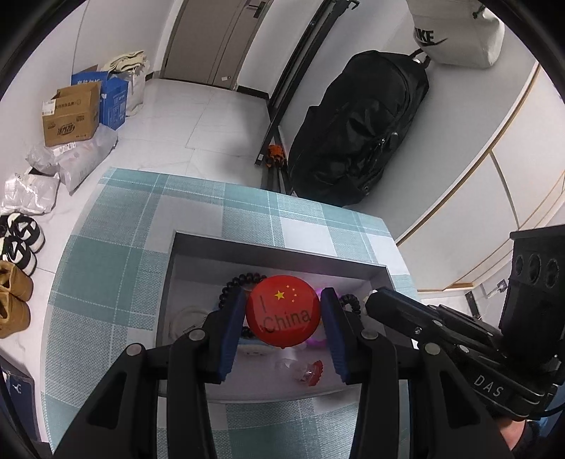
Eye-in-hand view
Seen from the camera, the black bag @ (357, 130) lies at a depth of 37.9 centimeters.
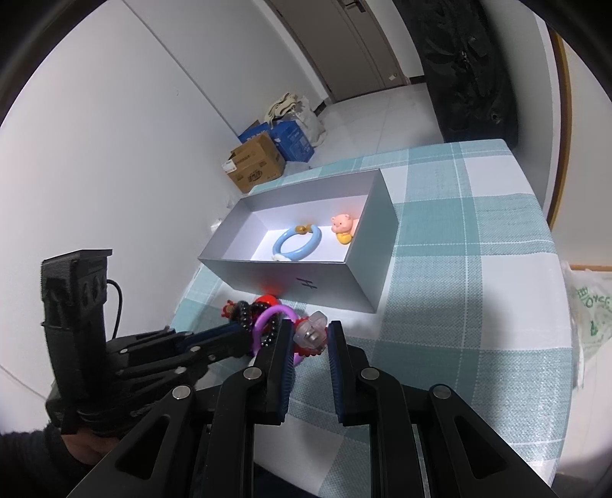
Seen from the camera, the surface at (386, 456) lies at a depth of 4.2 centimeters.
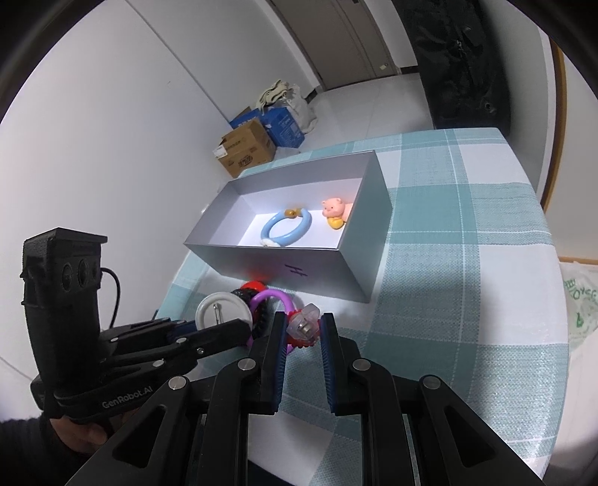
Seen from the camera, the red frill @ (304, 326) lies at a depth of 12.5 centimeters.
